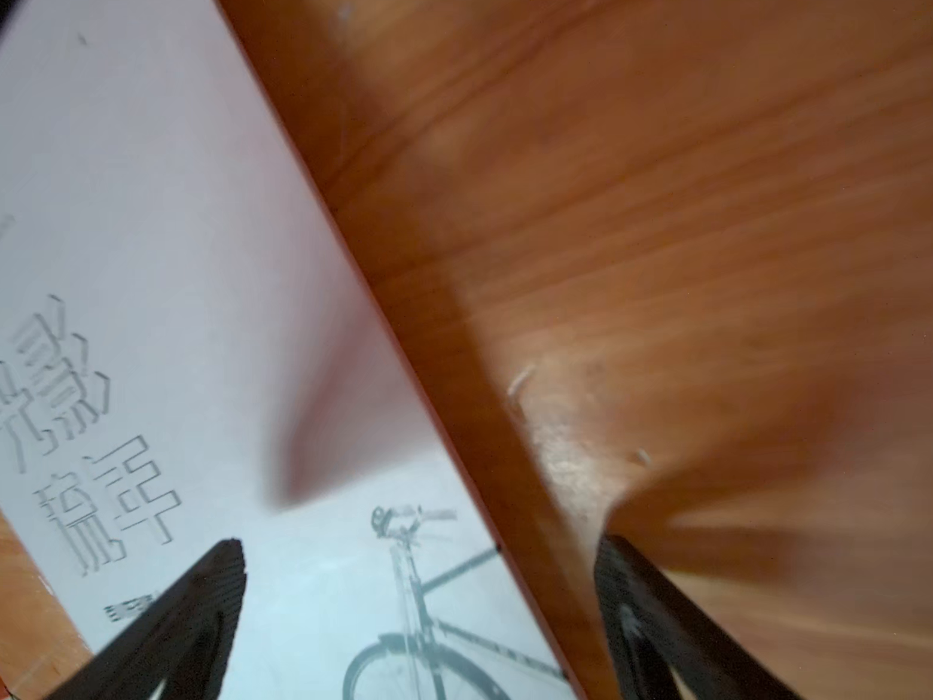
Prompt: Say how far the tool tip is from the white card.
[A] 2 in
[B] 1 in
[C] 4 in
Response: C

